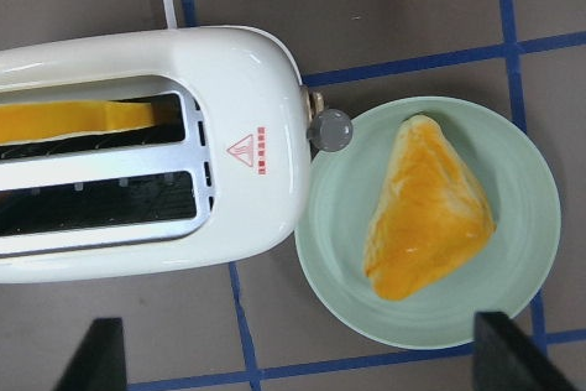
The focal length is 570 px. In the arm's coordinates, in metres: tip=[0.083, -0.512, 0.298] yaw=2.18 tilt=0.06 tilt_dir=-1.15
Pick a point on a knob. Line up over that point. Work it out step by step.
Knob: at (331, 129)
Where the gripper would land: (293, 208)
Offset right in the image ≈ 0.022 m
Offset up in the image ≈ 0.040 m
Image right, in the arm's axes = (cos(yaw), sin(yaw)) = (cos(2.18), sin(2.18)) = (-0.572, 0.820)
Image up, in the arm's axes = (-sin(yaw), cos(yaw)) = (-0.820, -0.572)
Move = offset right × image right + offset up × image up = 0.022 × (-0.572, 0.820) + 0.040 × (-0.820, -0.572) = (-0.045, -0.005) m
Goal = tip + move = (0.083, -0.512) + (-0.045, -0.005) = (0.038, -0.517) m
Length of the move = √((-0.045)² + (-0.005)²) = 0.045 m
Lined up before the move (within 0.02 m)? 0.045 ≥ 0.02, so no
